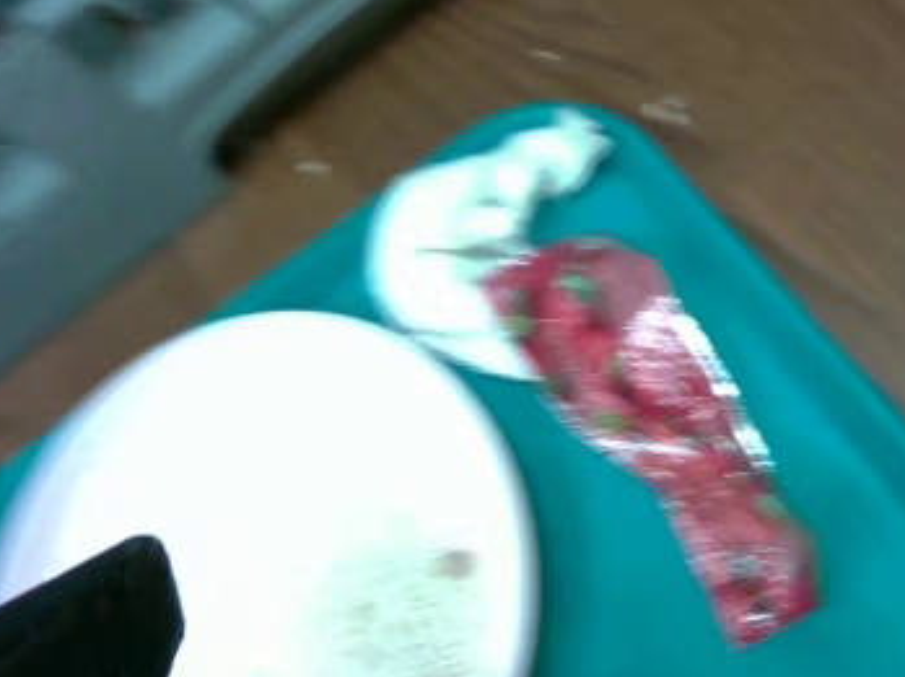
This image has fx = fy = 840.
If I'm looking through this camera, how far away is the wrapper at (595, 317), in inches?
It's about 10.5 in away.

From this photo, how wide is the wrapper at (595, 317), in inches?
roughly 1.7 in

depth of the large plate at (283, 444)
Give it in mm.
Looks like 296 mm.

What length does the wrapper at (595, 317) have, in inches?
I'd say 5.2 in.

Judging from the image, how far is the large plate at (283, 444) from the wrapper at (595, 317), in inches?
The distance is about 4.8 in.

